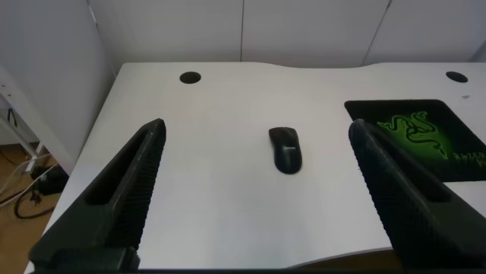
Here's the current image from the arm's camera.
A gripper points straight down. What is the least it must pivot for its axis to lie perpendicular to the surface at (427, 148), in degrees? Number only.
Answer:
1
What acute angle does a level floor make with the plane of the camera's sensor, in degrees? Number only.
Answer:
43
